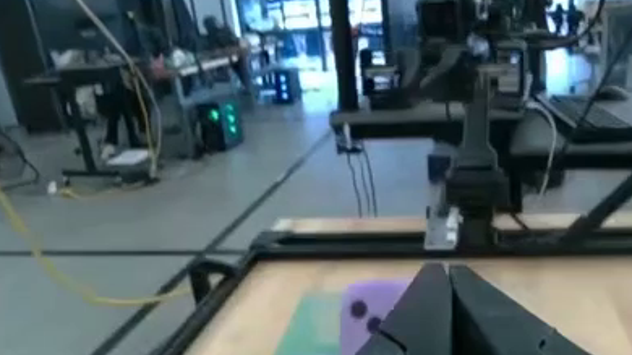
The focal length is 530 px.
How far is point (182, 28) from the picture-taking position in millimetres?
5169

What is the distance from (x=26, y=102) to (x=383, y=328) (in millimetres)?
6072

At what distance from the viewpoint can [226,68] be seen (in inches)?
220.20

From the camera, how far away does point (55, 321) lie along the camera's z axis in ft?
8.18

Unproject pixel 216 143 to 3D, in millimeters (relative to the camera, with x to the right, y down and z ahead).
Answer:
(-900, -311, 5093)

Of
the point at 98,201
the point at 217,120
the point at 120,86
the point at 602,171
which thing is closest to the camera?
the point at 602,171

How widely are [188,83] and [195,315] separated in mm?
4714

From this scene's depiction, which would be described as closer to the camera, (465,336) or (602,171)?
(465,336)

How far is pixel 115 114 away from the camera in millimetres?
4737

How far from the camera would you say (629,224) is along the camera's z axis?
0.78m

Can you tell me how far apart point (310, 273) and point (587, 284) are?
407mm

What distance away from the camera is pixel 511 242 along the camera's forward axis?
787 mm

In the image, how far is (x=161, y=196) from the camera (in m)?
4.03

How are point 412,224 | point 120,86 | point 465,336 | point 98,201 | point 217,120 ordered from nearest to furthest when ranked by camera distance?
point 465,336 < point 412,224 < point 98,201 < point 120,86 < point 217,120

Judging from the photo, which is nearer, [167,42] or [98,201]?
[98,201]

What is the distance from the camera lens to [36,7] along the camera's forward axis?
14.404 feet

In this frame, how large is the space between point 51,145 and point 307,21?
2.78 metres

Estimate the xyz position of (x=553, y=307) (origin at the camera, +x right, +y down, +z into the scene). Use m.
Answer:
(0.302, 0.166, 0.629)

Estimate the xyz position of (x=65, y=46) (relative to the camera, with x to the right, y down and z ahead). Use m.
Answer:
(-1.947, -1.032, 4.510)

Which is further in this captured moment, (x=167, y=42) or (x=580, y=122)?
(x=167, y=42)

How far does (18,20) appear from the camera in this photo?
16.748ft

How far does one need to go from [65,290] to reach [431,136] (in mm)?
2291

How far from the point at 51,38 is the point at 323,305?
4468 millimetres
